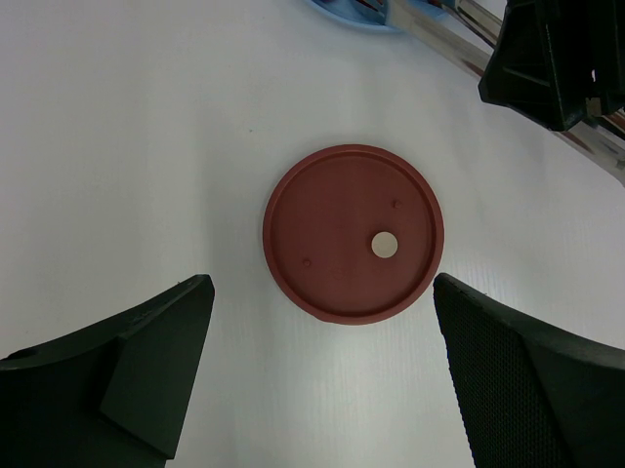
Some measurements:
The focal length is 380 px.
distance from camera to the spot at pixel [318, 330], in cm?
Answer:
31.2 centimetres or so.
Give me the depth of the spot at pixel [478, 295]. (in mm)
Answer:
About 116 millimetres from the camera.
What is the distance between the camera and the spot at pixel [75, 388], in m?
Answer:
0.070 metres, roughly.
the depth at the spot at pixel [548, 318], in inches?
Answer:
12.4 inches or so.
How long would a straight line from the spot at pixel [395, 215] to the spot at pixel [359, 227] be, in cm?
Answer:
Roughly 3.0 centimetres in a straight line.
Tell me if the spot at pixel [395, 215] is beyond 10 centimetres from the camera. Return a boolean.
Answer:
true
